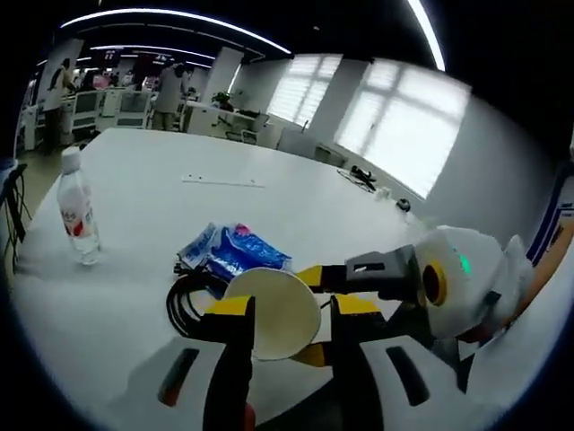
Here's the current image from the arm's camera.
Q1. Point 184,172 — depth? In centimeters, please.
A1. Close to 52.3 cm.

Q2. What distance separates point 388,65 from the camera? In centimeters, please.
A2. It's 202.5 cm away.

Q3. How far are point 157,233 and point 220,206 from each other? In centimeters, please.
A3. 18.9 cm

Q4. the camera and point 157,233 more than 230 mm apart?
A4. yes

